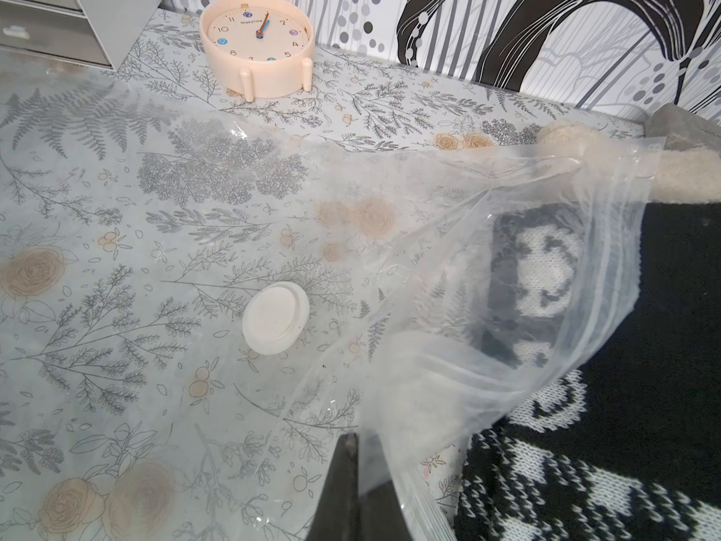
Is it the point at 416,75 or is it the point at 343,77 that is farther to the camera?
the point at 416,75

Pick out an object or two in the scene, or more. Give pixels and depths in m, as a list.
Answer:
- peach clock (257, 42): 0.341 m
- scarf (689, 327): 0.200 m

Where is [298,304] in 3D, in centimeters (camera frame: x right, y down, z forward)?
(-5.1, 2.6, 24.8)

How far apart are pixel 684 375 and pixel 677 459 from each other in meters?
0.047

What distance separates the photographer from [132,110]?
0.309 m

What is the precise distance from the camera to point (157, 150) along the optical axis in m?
0.294

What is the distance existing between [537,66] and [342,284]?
0.418 metres

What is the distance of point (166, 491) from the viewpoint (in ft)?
0.625

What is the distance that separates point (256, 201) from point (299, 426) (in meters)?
0.189

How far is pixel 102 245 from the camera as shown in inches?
9.77

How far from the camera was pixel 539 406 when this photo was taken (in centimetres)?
19.0

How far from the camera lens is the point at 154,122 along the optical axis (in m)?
0.308

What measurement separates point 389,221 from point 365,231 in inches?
1.11

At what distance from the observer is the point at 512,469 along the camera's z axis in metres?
0.178

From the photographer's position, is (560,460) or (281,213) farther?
(281,213)

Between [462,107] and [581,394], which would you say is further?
[462,107]

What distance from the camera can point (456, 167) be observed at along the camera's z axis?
0.351 m

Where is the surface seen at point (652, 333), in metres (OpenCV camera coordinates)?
(0.187, 0.038, 0.199)
